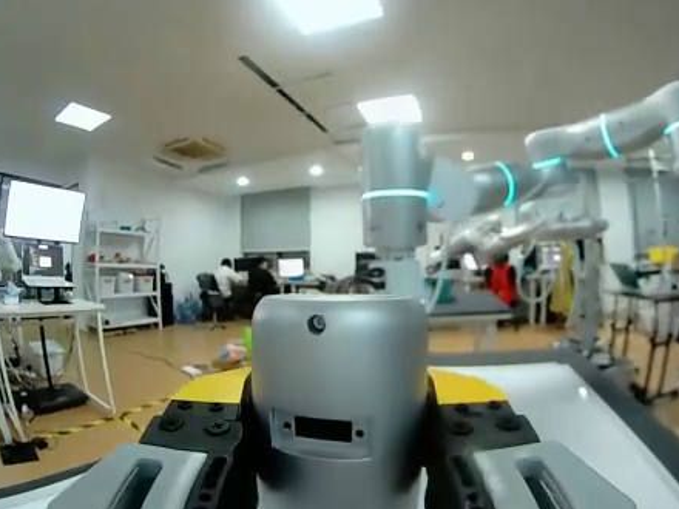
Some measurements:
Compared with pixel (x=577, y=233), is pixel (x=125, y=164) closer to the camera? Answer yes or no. no
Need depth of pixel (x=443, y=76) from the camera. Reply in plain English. Maybe 2.53 metres.
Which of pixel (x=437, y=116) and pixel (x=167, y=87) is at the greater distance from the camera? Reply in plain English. Probably pixel (x=437, y=116).
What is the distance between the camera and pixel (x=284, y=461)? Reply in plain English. 0.07 metres from the camera.
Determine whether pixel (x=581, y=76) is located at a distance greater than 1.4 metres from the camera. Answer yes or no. yes
